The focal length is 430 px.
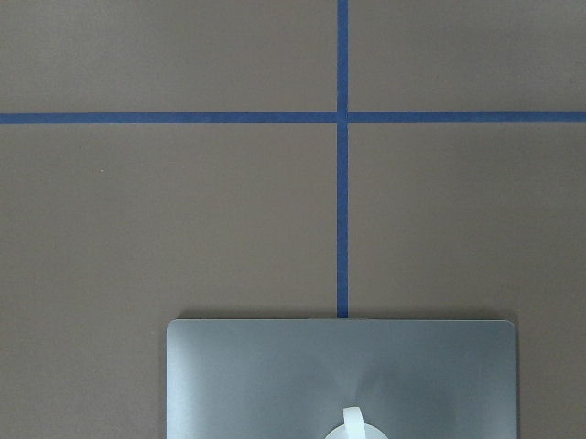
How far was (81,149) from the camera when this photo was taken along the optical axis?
385 mm

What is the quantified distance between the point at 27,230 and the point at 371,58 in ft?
1.138

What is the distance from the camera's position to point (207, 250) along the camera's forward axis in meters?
0.379

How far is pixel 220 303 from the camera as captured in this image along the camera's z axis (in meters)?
0.377

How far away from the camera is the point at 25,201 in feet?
1.264

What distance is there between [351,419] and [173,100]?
0.306m

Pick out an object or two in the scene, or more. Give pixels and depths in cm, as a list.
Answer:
- laptop lid (276,375): 36.2 cm

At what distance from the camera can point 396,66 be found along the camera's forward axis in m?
0.379

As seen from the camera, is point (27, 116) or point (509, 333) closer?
point (509, 333)

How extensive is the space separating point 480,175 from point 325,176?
13.6 cm

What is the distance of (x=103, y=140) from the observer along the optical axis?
385 millimetres

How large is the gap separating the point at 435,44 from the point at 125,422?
1.424 ft

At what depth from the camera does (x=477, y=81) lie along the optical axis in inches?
14.83

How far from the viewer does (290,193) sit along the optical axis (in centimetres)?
37.8

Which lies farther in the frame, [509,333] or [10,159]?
[10,159]

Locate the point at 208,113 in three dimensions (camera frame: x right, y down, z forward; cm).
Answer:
(-7.6, -9.7, 38.3)

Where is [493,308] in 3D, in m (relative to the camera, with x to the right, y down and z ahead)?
(0.174, 0.075, 0.370)
